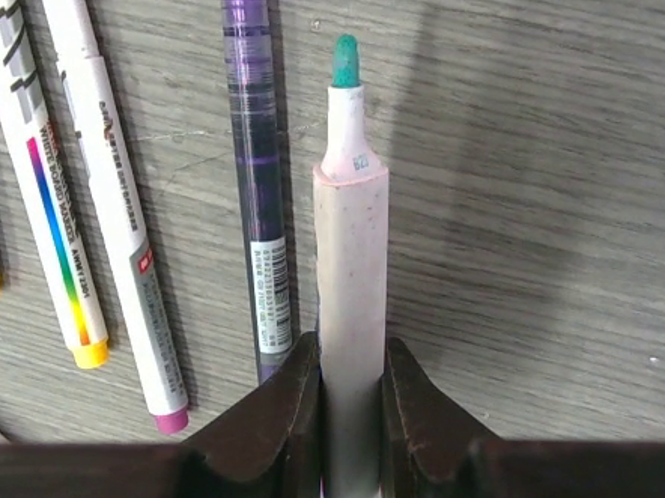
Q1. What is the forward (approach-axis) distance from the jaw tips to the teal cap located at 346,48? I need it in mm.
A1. 10 millimeters ahead.

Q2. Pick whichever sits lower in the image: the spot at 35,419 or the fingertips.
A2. The spot at 35,419 is lower in the image.

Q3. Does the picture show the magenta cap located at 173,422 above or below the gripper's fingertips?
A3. The magenta cap located at 173,422 appears below the gripper's fingertips in the picture.

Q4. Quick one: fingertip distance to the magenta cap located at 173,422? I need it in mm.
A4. The fingertips are 57 millimeters from the magenta cap located at 173,422.

